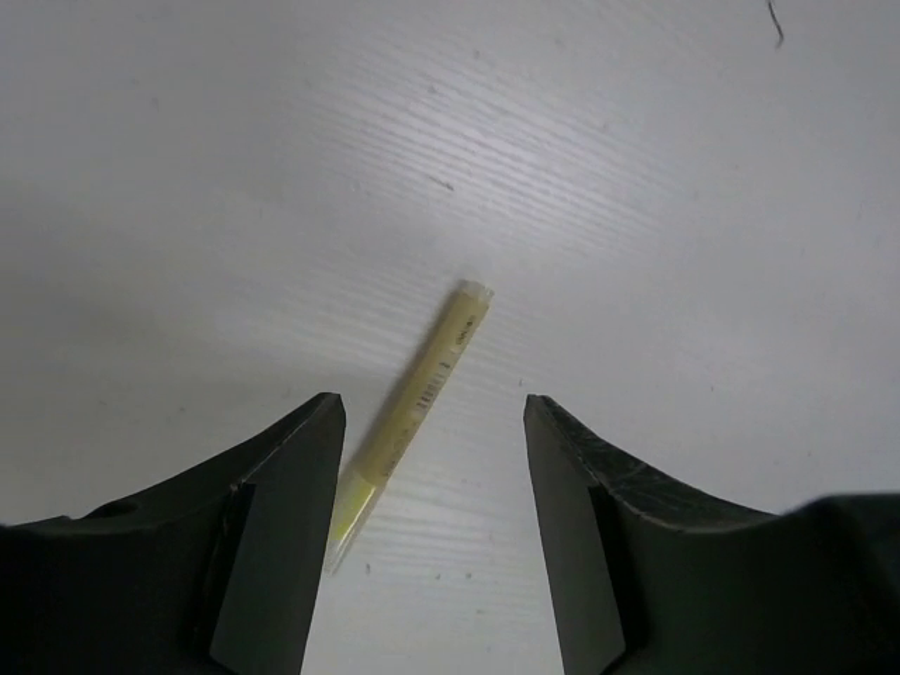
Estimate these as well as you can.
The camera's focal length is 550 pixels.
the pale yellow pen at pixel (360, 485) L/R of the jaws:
left
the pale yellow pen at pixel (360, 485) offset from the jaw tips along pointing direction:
0.7cm
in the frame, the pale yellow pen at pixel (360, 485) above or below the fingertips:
below
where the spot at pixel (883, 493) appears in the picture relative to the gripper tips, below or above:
below
